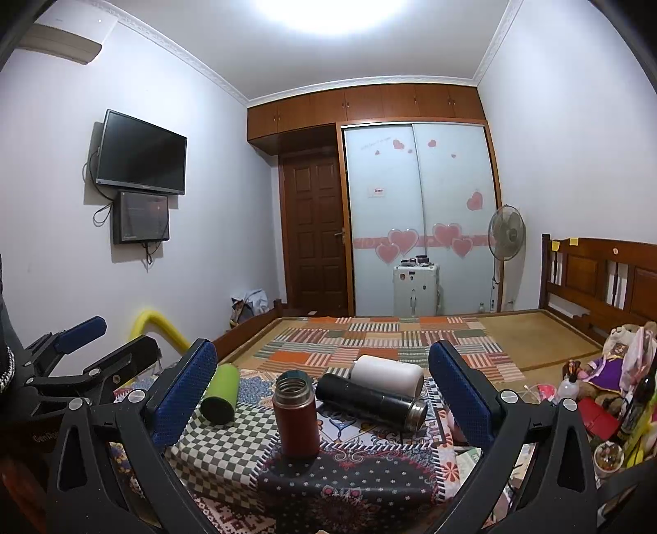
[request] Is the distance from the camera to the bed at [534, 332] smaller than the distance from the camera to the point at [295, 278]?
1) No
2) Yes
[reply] 2
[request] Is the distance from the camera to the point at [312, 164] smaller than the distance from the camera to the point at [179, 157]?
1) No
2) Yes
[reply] 1
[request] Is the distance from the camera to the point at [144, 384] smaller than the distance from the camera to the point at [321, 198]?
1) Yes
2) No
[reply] 1
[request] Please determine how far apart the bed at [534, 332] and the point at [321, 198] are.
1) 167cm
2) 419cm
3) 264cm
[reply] 3
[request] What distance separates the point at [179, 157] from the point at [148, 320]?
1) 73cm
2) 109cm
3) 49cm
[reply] 2
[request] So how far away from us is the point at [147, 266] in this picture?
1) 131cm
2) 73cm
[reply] 1
